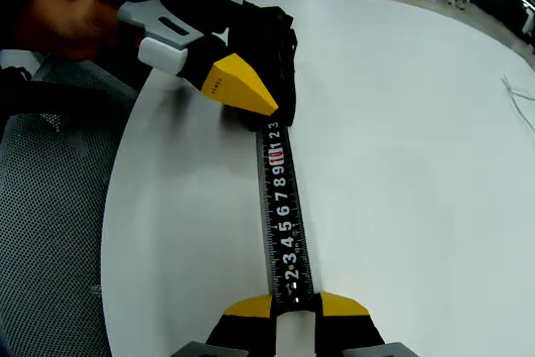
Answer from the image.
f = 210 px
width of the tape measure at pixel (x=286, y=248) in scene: 2.1 centimetres
